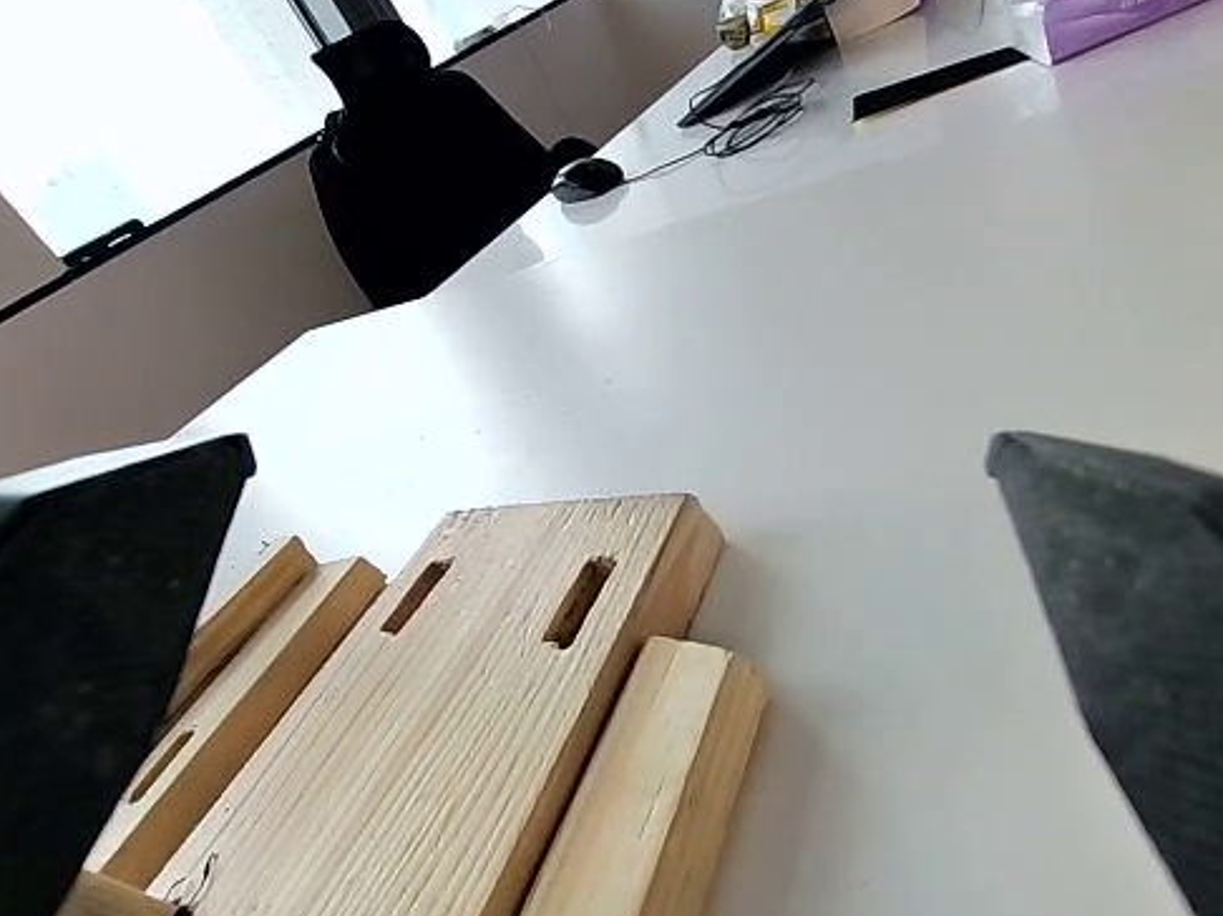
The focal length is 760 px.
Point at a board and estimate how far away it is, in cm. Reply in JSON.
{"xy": [625, 876], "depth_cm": 17.4}
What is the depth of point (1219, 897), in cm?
5.7
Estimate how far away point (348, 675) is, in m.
0.28
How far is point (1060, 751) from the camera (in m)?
0.17
